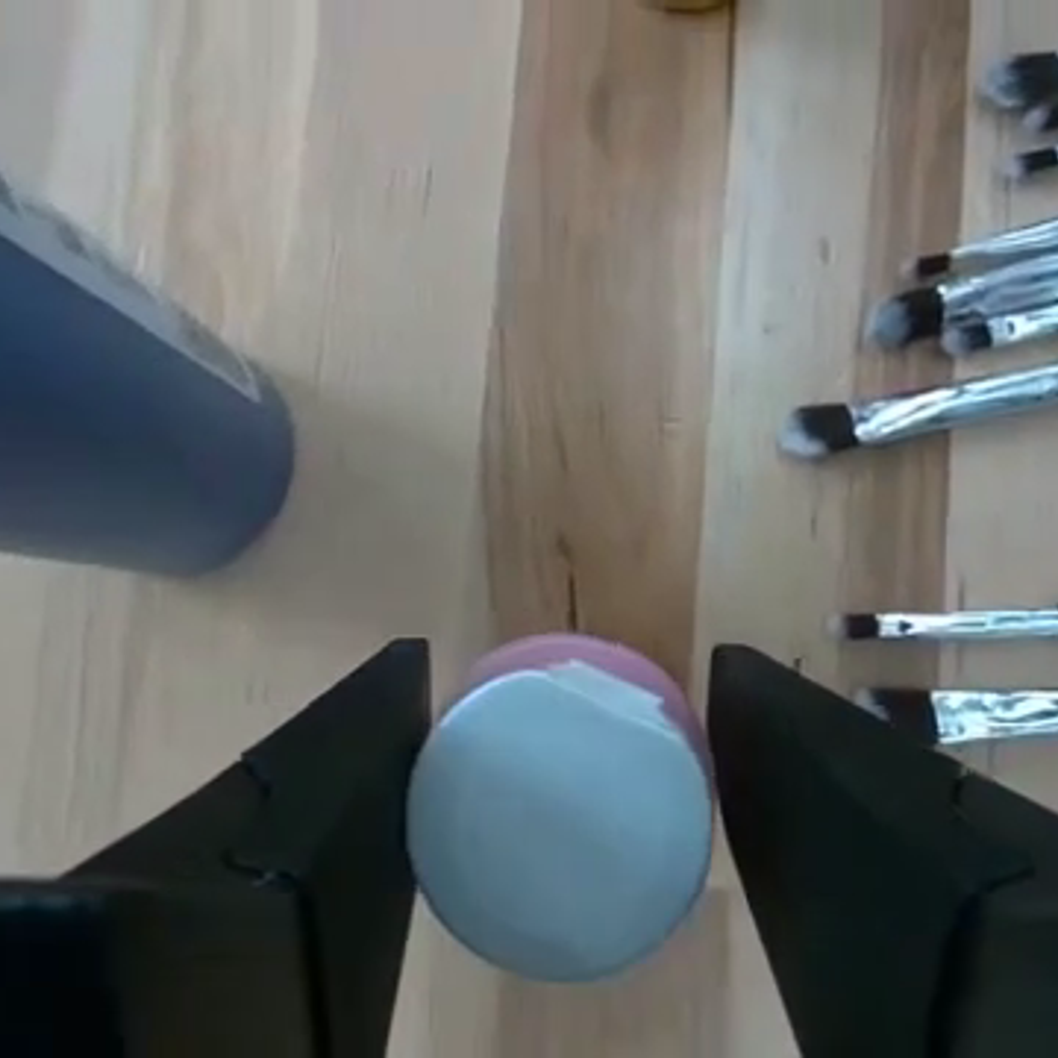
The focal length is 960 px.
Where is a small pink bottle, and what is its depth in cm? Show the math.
Pixel: (556, 824)
Endpoints: (409, 808), (712, 808)
Size in the image = 712 - 409 = 303 px
Real size ~ 2.6 cm
Distance from the camera = focal length * real size / size in the image = 960 * 2.6 / 303 = 8.2 cm
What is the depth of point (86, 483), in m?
0.128
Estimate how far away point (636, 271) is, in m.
0.188
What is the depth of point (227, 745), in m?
0.190
